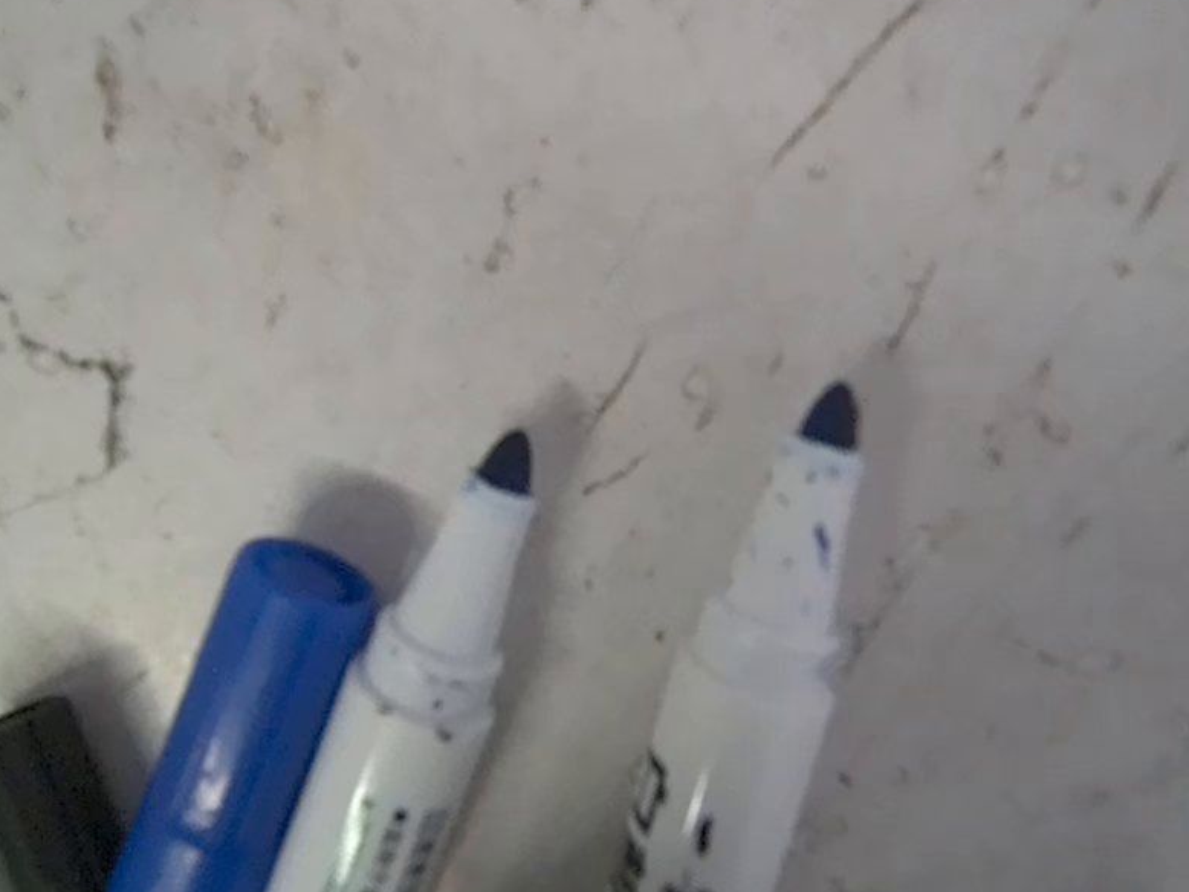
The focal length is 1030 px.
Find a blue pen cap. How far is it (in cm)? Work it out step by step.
Pixel: (292, 608)
Endpoints: (173, 726), (304, 777)
Size in pixels = sqrt((304 - 173)^2 + (777 - 726)^2) = 141 px
Real size: about 1.2 cm
Distance = focal length * real size / size in pixels = 1030 * 1.2 / 141 = 8.8 cm
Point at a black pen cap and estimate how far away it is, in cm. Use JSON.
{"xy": [28, 811], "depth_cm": 9.6}
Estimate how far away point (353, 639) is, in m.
0.09
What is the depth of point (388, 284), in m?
0.09
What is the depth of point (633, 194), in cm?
9.0
